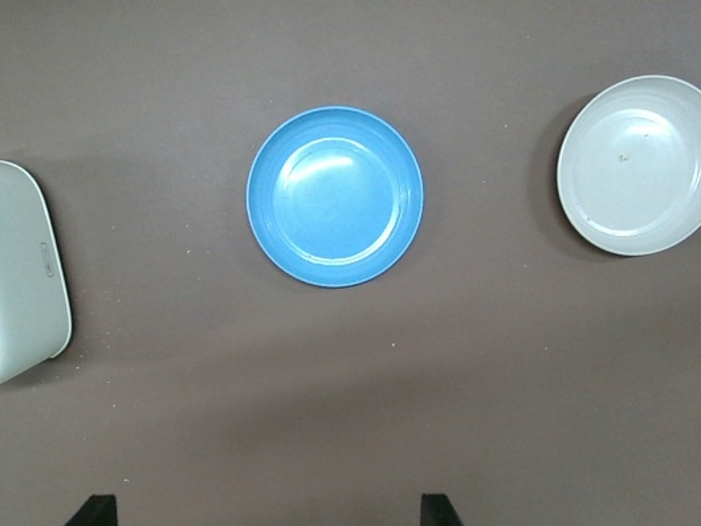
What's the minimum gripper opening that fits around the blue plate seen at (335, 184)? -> 19.7 centimetres
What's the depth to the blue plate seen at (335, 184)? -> 58.8 centimetres
